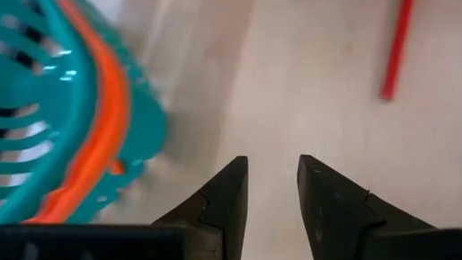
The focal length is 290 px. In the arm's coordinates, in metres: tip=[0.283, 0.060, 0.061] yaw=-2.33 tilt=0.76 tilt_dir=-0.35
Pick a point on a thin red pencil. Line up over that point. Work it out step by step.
Thin red pencil: at (390, 82)
Going straight down, the gripper lands at: (306, 189)
Offset right in the image ≈ 0.055 m
Offset up in the image ≈ 0.059 m
Image right, in the arm's axes = (cos(yaw), sin(yaw)) = (cos(-2.33), sin(-2.33)) = (-0.688, -0.725)
Image up, in the arm's axes = (-sin(yaw), cos(yaw)) = (0.725, -0.688)
Move = offset right × image right + offset up × image up = 0.055 × (-0.688, -0.725) + 0.059 × (0.725, -0.688) = (0.005, -0.080) m
Goal = tip + move = (0.283, 0.060) + (0.005, -0.080) = (0.288, -0.020) m
Distance to move = √(0.005² + (-0.080)²) = 0.080 m
Lined up already (within 0.02 m)? 0.080 ≥ 0.02, so no
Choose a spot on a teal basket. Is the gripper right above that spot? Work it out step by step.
Teal basket: at (29, 75)
Going straight down, the gripper lands at: (306, 189)
Offset right in the image ≈ -0.261 m
Offset up in the image ≈ 0.118 m
Image right, in the arm's axes = (cos(yaw), sin(yaw)) = (cos(-2.33), sin(-2.33)) = (-0.688, -0.725)
Image up, in the arm's axes = (-sin(yaw), cos(yaw)) = (0.725, -0.688)
Move = offset right × image right + offset up × image up = -0.261 × (-0.688, -0.725) + 0.118 × (0.725, -0.688) = (0.265, 0.108) m
Goal = tip + move = (0.283, 0.060) + (0.265, 0.108) = (0.548, 0.168) m
Distance to move = √(0.265² + 0.108²) = 0.286 m
Lined up (within 0.02 m)? 0.286 ≥ 0.02, so no
